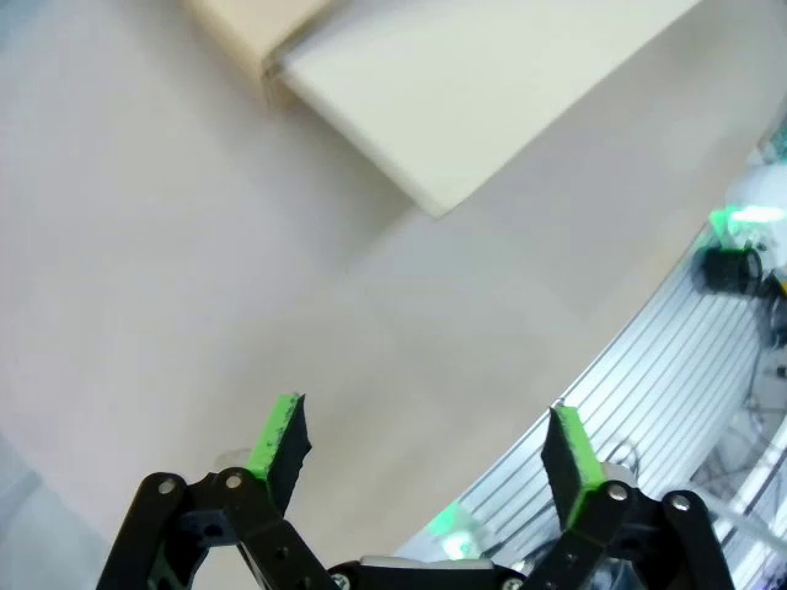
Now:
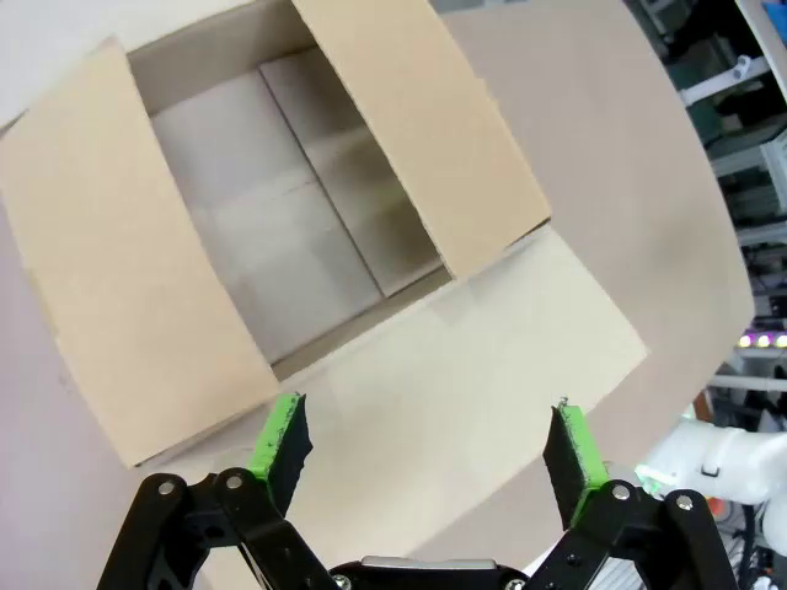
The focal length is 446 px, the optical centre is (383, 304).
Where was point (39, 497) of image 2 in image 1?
[146, 219]
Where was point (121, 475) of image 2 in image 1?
[233, 168]
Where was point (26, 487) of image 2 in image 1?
[130, 213]
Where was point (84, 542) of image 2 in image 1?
[199, 256]
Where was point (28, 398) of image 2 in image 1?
[127, 122]
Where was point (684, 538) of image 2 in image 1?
on the gripper
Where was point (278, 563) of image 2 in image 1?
on the gripper
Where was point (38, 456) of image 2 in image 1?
[142, 175]
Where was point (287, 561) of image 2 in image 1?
on the gripper
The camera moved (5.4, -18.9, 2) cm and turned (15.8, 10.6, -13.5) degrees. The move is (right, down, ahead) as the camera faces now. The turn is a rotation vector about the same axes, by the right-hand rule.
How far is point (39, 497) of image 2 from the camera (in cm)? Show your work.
Match in image 1: (146, 219)
Lens distortion: too large to triangulate
Depth by eye ≈ 26.2 cm
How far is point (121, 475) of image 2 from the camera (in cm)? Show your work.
Match in image 1: (233, 168)
Lens distortion: too large to triangulate
Depth by eye ≈ 30.3 cm
